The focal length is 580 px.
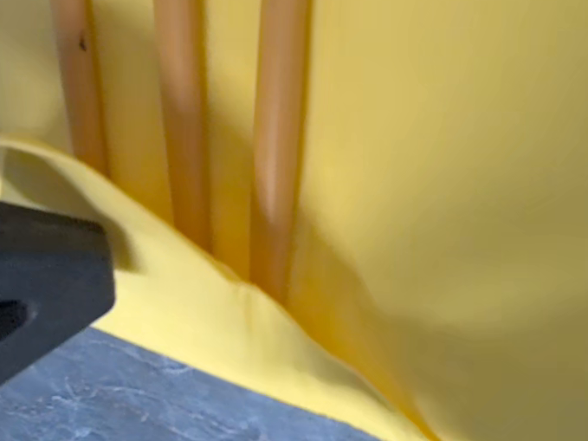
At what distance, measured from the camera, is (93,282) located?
11.0cm

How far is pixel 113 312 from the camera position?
14.0 cm

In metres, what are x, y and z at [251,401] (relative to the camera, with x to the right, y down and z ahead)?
(-0.010, 0.039, 0.139)

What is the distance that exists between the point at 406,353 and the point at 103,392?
0.302 feet

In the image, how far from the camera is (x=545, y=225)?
94mm

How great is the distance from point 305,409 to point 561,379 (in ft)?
0.17

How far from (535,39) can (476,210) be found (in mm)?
27

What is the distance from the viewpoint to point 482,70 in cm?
9.0

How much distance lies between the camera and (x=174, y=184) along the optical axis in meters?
0.12

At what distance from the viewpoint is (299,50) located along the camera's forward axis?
0.10 m

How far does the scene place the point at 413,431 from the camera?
11.3cm

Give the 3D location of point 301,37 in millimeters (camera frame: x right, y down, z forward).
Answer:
(1, -31, 101)

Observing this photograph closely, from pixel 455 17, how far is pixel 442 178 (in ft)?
0.08

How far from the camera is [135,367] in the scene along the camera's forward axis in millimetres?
155

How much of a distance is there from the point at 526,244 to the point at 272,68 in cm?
5.2

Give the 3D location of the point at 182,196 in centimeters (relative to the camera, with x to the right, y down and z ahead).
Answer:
(-2.3, -0.5, 12.1)

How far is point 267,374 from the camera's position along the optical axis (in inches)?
4.89

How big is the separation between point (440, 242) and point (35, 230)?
0.07 m
